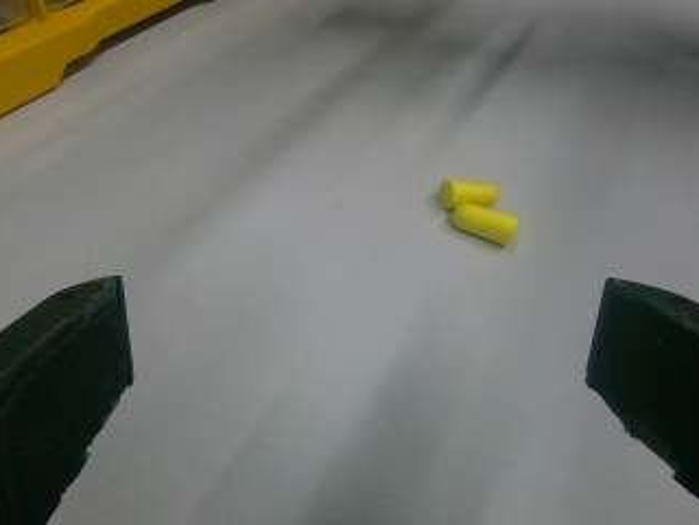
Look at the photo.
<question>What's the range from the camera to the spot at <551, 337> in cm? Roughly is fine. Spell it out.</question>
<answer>eighteen centimetres</answer>
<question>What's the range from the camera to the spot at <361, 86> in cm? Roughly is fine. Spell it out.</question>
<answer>twenty-six centimetres</answer>
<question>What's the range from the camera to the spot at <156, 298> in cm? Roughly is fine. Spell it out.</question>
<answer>sixteen centimetres</answer>
